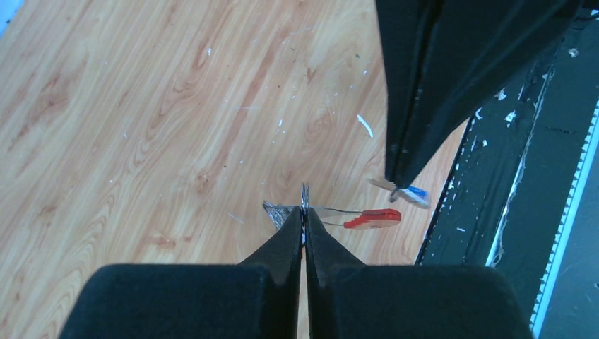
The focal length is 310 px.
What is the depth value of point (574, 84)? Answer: 0.348 m
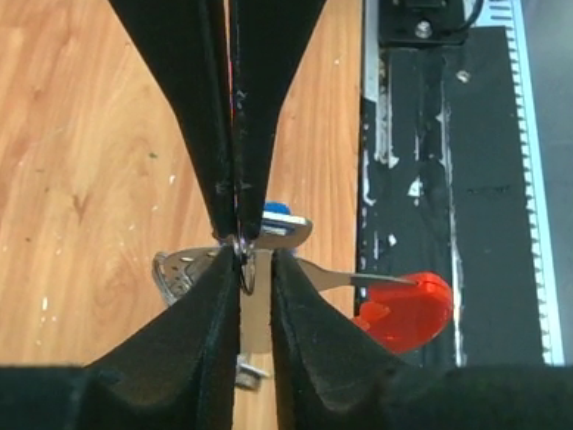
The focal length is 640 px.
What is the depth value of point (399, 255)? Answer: 0.447 m
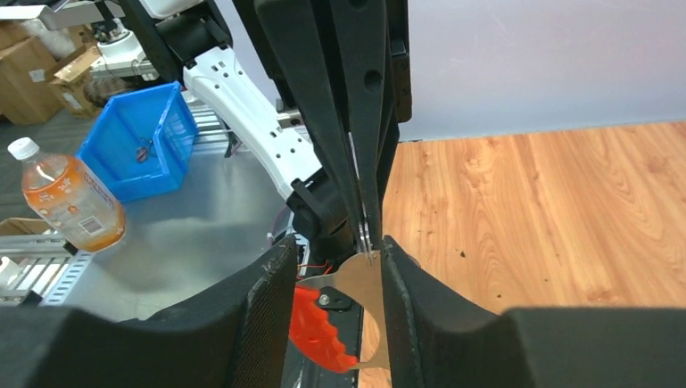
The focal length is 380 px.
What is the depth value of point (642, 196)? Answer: 0.528 m
